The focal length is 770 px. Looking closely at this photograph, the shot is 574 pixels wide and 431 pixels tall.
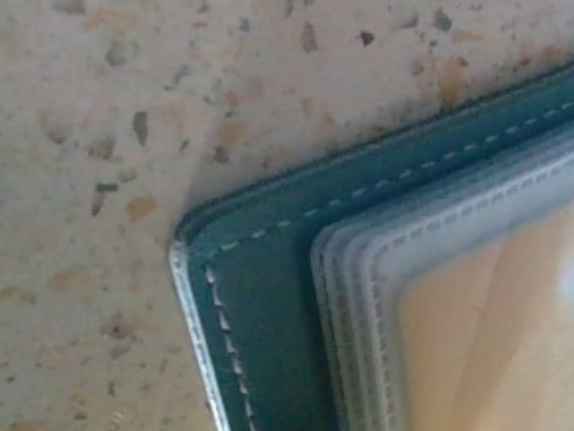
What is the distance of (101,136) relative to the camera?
0.069 metres

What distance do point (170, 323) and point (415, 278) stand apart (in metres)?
0.026

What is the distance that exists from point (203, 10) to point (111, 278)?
0.027 meters

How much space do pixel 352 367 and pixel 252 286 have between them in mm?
15

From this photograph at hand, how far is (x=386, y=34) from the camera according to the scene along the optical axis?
0.081 m

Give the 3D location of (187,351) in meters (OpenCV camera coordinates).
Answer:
(-0.010, 0.014, 0.081)

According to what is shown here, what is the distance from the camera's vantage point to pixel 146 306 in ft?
0.251

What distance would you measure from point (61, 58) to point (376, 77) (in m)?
0.033

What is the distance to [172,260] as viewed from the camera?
0.250 feet

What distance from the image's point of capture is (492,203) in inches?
3.21

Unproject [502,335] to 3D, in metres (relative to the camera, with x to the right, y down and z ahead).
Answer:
(0.025, 0.014, 0.088)

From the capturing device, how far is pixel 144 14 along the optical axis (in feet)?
0.222

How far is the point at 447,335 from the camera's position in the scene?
8.4cm

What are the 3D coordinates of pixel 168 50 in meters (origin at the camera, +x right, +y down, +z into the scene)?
(-0.011, -0.015, 0.070)

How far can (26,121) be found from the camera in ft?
0.214

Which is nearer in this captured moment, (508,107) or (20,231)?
(20,231)

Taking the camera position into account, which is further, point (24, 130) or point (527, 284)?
point (527, 284)

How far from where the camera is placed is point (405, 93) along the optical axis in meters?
0.084
